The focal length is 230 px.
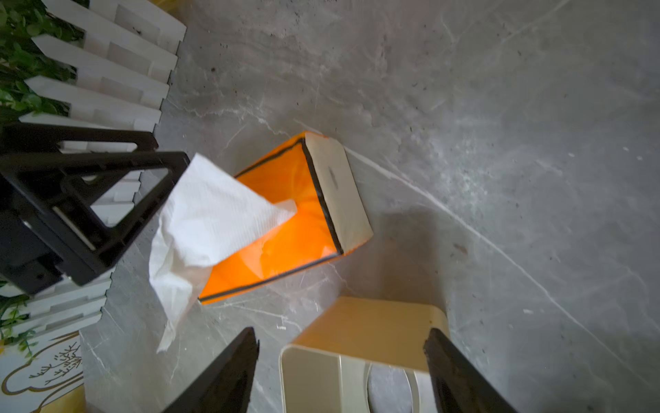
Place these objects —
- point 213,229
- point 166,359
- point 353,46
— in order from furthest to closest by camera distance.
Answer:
point 166,359 > point 353,46 > point 213,229

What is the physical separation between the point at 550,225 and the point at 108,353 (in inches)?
26.59

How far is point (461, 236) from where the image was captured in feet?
0.650

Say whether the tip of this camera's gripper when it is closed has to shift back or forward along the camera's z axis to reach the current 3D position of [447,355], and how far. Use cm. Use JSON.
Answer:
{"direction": "back", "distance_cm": 1.7}

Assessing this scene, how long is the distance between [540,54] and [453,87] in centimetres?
6.0

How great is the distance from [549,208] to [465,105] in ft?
0.319

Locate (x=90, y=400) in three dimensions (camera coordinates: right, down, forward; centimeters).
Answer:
(-48.4, 35.2, 45.5)

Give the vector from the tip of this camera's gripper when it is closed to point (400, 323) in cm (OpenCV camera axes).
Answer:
(4.9, 3.4, 8.6)

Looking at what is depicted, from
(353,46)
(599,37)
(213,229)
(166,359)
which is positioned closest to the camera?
(213,229)

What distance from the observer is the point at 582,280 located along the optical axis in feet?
0.557

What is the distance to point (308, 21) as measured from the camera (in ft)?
0.795

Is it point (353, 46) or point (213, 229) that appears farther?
point (353, 46)

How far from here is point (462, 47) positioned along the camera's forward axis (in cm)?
19.2

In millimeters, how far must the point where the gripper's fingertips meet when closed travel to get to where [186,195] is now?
103

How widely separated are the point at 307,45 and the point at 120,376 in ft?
1.937

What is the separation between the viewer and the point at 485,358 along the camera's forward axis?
0.195m

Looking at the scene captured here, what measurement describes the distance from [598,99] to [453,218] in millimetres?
121

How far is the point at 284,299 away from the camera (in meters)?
0.270

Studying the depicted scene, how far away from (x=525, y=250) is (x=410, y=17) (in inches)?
8.14

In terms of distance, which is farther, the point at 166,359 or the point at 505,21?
the point at 166,359

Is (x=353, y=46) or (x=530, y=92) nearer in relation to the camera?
(x=530, y=92)

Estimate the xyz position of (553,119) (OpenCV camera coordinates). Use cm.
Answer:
(16.1, -6.1, 17.2)

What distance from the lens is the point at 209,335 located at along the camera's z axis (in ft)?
1.053

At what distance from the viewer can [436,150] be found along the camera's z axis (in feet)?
0.663

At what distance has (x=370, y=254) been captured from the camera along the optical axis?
229 mm

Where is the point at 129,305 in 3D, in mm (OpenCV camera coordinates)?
(-350, 154, 390)

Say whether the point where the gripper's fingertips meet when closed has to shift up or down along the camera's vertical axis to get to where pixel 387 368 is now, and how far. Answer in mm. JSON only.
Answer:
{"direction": "down", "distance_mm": 97}
